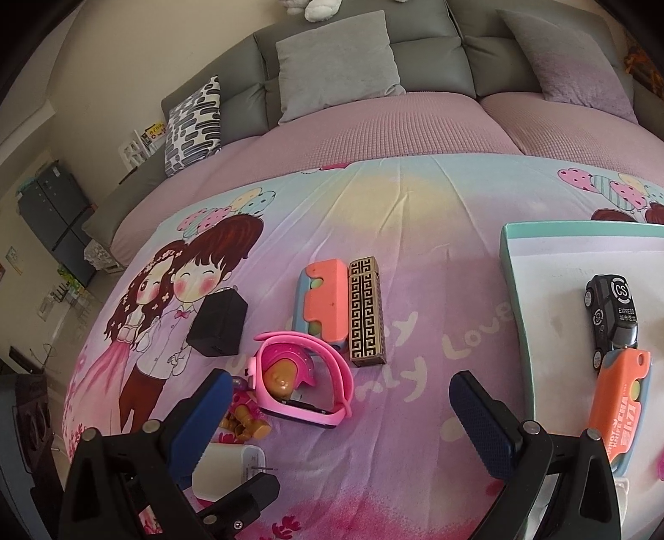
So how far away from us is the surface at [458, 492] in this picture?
Roughly 3.2 in.
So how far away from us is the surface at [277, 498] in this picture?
Roughly 4.3 in.
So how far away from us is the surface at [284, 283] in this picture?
Roughly 8.9 in.
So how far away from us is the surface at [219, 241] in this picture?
Roughly 12.6 in.
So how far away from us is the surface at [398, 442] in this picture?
Roughly 4.5 in.
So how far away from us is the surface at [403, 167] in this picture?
Roughly 11.6 in.
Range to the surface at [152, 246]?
Its depth is about 16.8 in.
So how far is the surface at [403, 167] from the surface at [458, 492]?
About 12.6 in, straight-line.
